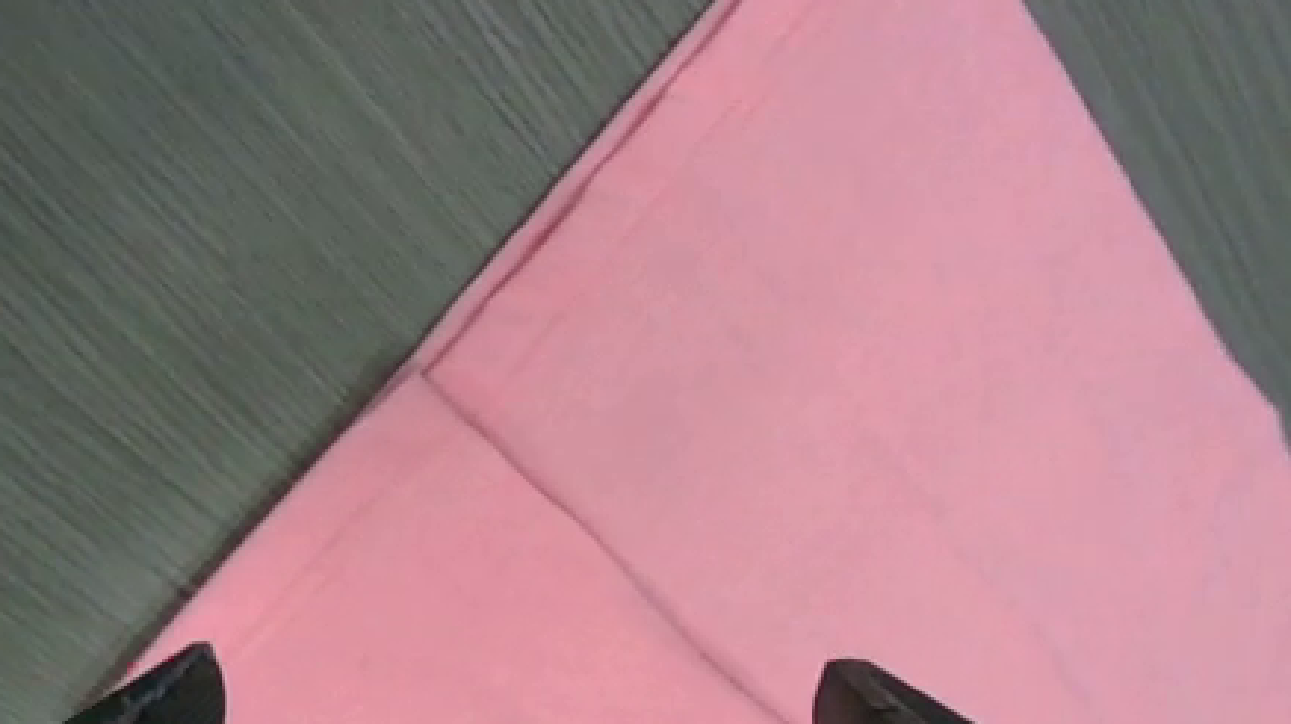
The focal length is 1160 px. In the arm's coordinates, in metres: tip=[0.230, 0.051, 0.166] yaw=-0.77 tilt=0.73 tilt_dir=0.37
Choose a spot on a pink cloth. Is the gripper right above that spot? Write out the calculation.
Pink cloth: pixel (843, 370)
Going straight down, the gripper lands at: (316, 467)
Gap right in the picture ≈ 0.154 m
Gap up in the picture ≈ 0.019 m
Picture right, in the arm's axes = (cos(yaw), sin(yaw)) = (cos(-0.77), sin(-0.77)) = (0.718, -0.696)
Picture up, in the arm's axes = (-sin(yaw), cos(yaw)) = (0.696, 0.718)
Move = gap right * picture right + gap up * picture up = 0.154 * (0.718, -0.696) + 0.019 * (0.696, 0.718) = (0.124, -0.094) m
New position = tip + move = (0.230, 0.051) + (0.124, -0.094) = (0.354, -0.043) m
Distance to move = sqrt(0.124^2 + (-0.094)^2) = 0.156 m
Lined up (within 0.02 m)? 0.156 >= 0.02, so no
